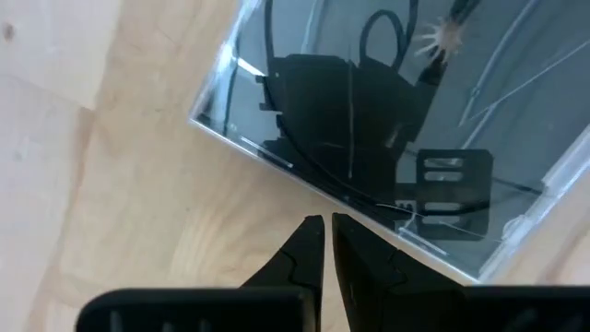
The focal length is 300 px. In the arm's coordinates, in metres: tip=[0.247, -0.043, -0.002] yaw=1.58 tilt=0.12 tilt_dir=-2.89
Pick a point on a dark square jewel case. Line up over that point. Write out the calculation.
Dark square jewel case: pixel (388, 138)
Where the gripper would land: (323, 210)
Gap right in the image ≈ 0.024 m
Gap up in the image ≈ 0.029 m
Image right, in the arm's axes = (cos(yaw), sin(yaw)) = (cos(1.58), sin(1.58)) = (-0.009, 1.000)
Image up, in the arm's axes = (-sin(yaw), cos(yaw)) = (-1.000, -0.009)
Move = gap right · image right + gap up · image up = 0.024 · (-0.009, 1.000) + 0.029 · (-1.000, -0.009) = (-0.029, 0.024) m
Goal = tip + move = (0.247, -0.043) + (-0.029, 0.024) = (0.218, -0.019) m
Length of the move = √((-0.029)² + 0.024²) = 0.038 m
Lined up before moving (within 0.02 m)? 0.038 ≥ 0.02, so no
